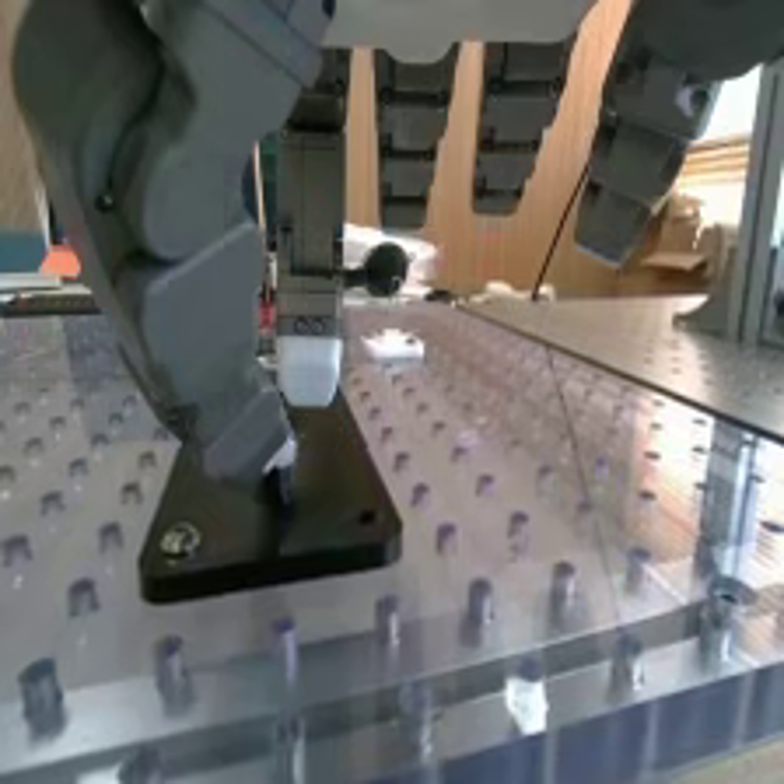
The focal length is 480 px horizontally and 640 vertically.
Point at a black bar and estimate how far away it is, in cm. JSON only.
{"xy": [334, 547], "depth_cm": 12.5}
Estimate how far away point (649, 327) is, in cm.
46.1
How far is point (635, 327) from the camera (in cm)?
46.0
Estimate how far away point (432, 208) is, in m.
2.823
